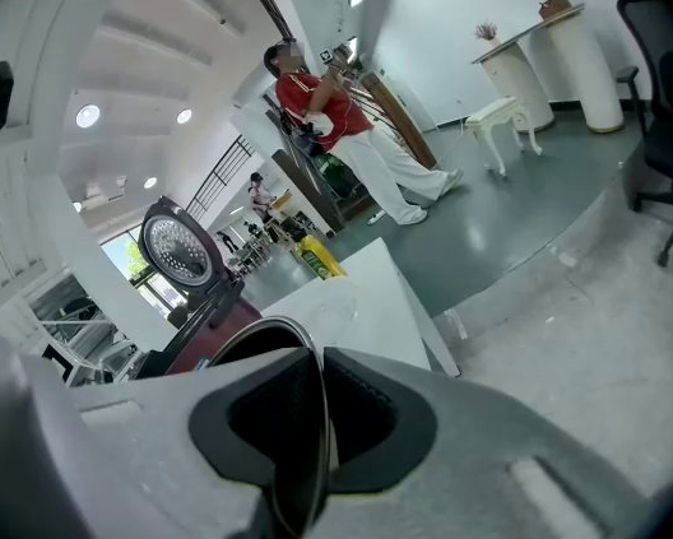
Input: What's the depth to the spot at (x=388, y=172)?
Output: Roughly 123 cm from the viewpoint.
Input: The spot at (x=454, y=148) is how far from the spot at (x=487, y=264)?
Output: Looks like 191 cm.
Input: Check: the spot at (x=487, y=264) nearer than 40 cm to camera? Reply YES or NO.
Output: NO
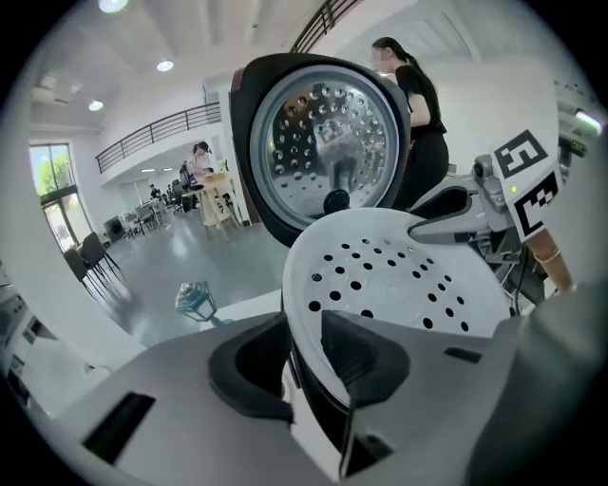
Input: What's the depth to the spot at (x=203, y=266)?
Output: Roughly 157 cm from the viewpoint.
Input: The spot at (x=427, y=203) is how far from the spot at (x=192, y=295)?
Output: Looks like 41 cm.
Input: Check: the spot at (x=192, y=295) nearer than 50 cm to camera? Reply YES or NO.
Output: YES
